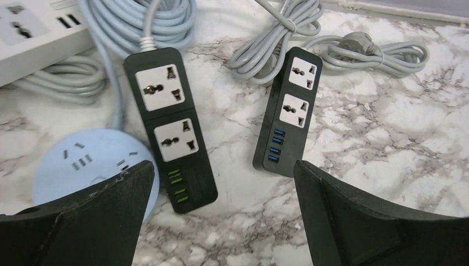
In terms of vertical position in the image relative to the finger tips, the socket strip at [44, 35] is further up.
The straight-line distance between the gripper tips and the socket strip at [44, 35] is 8 inches.
